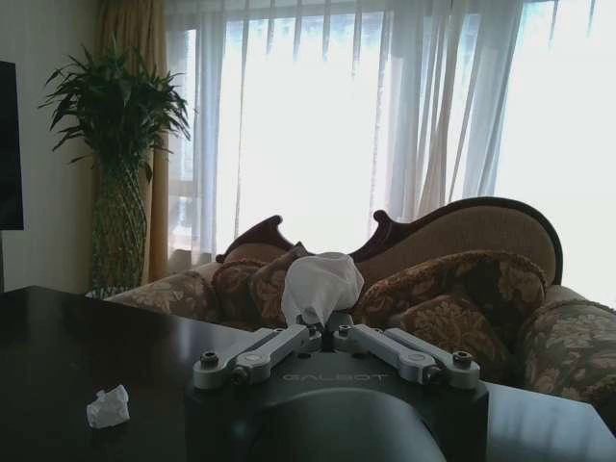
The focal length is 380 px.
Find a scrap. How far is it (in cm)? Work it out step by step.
Position in the image: (108, 407)
Endpoints: (102, 390), (113, 426)
Apparent span = √((113 − 102)² + (426 − 390)²) = 38 px
Actual span ≈ 4.4 cm
Depth = focal length × actual span ÷ apparent span = 380 × 4.4 ÷ 38 = 44.0 cm
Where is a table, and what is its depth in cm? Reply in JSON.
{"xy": [58, 355], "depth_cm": 60.9}
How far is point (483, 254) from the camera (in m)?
1.491
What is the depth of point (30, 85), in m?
2.373
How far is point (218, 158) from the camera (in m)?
2.747
